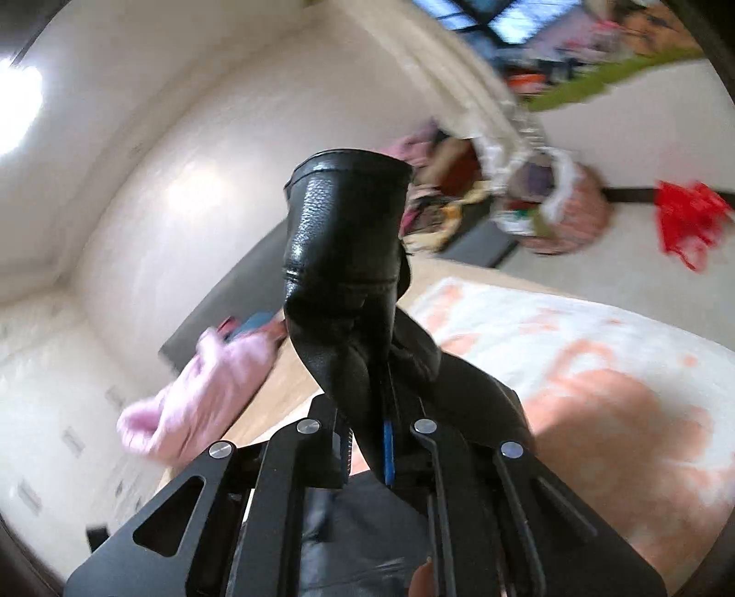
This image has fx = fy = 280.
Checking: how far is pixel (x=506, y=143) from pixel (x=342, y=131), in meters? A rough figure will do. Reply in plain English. From pixel (x=506, y=143) to pixel (x=342, y=131) it is 1.3 m.
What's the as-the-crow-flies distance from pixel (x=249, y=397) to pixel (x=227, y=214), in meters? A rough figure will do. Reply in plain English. Between pixel (x=249, y=397) and pixel (x=227, y=214), the distance is 1.6 m.
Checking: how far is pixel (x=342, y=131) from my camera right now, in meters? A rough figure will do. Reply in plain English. The distance between the lens and pixel (x=342, y=131) is 2.0 m.
